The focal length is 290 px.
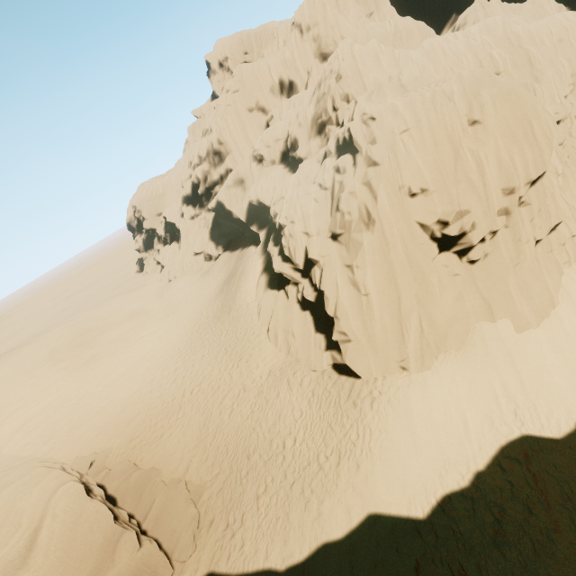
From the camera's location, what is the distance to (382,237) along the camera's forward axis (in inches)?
519

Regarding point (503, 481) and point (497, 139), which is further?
point (497, 139)

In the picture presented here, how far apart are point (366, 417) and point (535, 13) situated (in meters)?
52.0

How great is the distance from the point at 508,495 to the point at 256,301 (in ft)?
53.8

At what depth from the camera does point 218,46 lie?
4672cm

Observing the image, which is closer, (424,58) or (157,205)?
(424,58)

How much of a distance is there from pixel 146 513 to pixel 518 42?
132 ft

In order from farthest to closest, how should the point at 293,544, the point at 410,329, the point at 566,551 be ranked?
the point at 410,329
the point at 293,544
the point at 566,551

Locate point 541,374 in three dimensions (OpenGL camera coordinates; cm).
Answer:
(944, -324, -1073)

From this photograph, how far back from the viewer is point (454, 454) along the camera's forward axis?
9492 millimetres

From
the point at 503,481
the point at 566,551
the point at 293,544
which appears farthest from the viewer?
the point at 293,544

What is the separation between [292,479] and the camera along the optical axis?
10859 millimetres

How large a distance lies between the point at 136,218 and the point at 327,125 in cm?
5371

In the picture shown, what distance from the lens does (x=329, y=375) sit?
13.4 metres

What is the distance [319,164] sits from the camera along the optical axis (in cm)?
1989

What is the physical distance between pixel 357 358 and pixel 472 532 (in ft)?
20.0

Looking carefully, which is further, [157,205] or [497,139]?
[157,205]

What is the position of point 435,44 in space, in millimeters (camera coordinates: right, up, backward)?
(11871, 19640, -23234)

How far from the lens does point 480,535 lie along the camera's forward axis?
7824 millimetres

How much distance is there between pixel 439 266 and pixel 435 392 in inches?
230

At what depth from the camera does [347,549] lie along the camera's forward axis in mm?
8758

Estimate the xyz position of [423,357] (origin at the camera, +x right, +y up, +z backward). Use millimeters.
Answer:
(5548, -2857, -11797)

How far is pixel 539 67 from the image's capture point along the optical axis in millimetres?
22266
